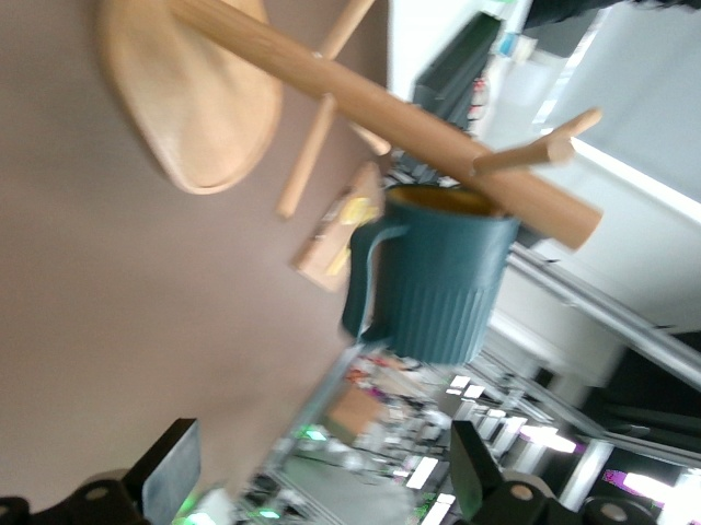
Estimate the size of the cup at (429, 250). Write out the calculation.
Physical size ≈ 10.1 cm
Edge pixels: (397, 353), (450, 187)
Apparent size = √((450 − 397)² + (353 − 187)²) = 174 px
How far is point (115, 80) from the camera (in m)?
0.27
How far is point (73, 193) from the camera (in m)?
0.30
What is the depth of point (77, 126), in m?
0.27
